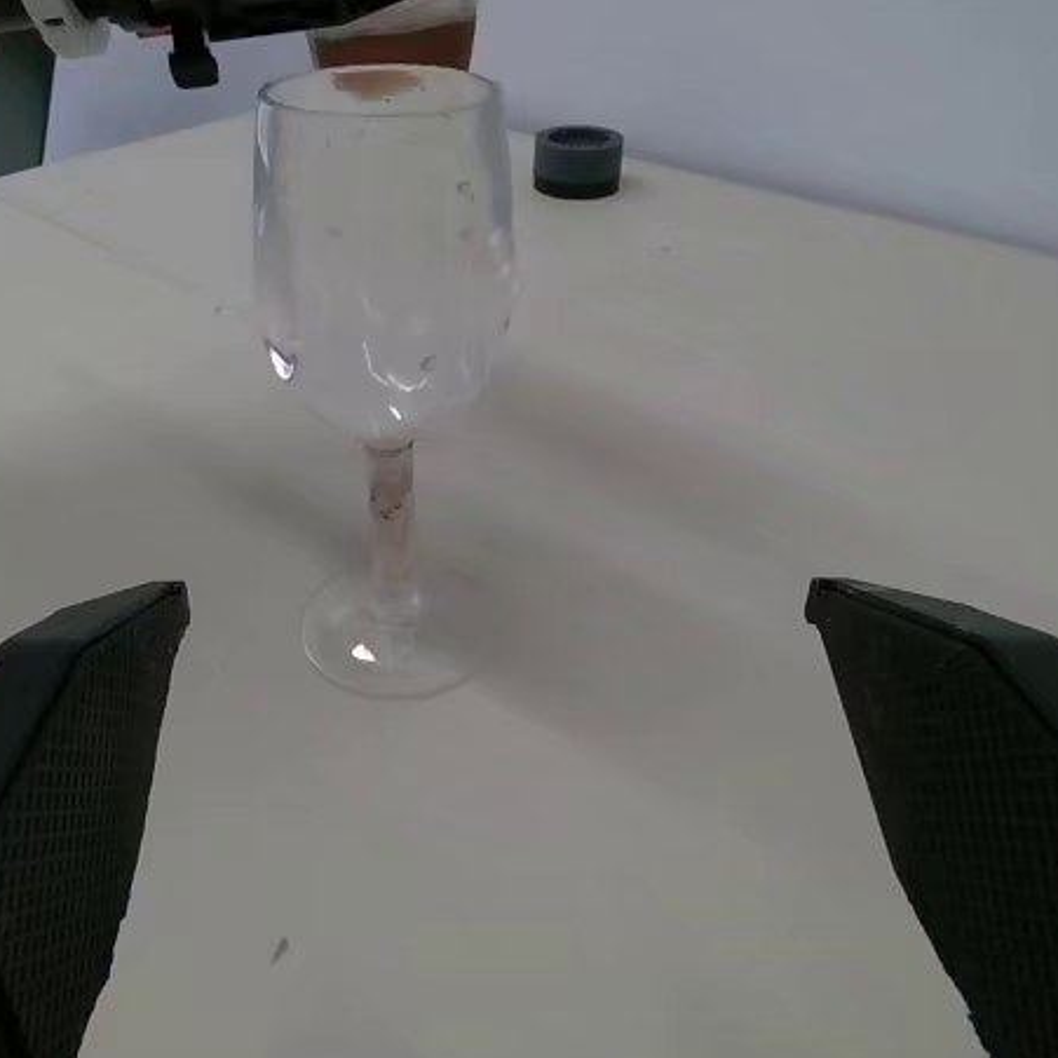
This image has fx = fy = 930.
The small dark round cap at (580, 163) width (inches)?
2.3 in.

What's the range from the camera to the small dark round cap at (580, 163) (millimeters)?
631 mm.

